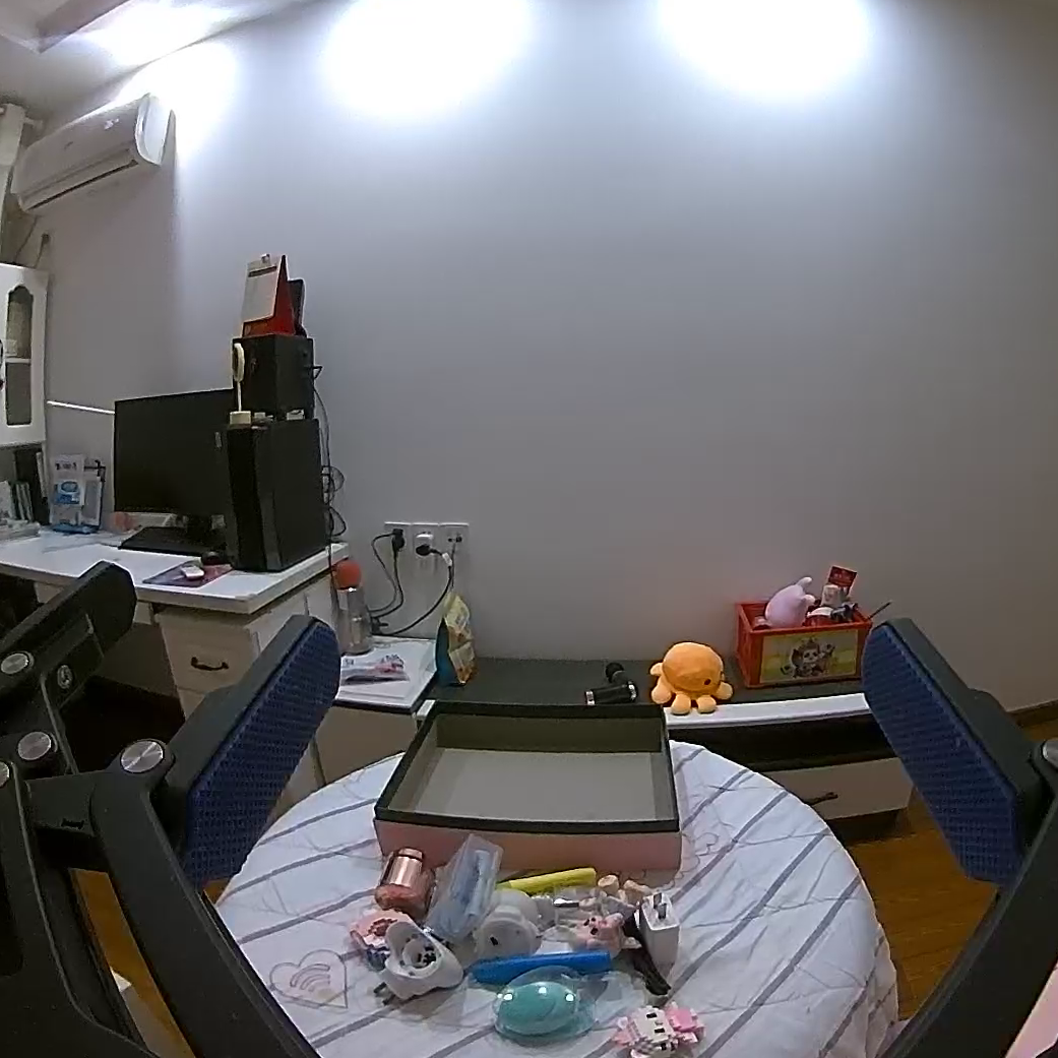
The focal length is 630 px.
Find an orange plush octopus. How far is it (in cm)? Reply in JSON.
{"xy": [689, 676], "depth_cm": 136.1}
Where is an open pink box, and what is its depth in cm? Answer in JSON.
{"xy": [533, 781], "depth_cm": 61.5}
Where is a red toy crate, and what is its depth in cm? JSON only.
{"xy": [797, 643], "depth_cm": 142.4}
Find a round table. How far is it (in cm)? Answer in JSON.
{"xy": [771, 897], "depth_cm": 40.8}
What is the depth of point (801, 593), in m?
1.470
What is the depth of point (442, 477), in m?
1.655
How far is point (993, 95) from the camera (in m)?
1.479
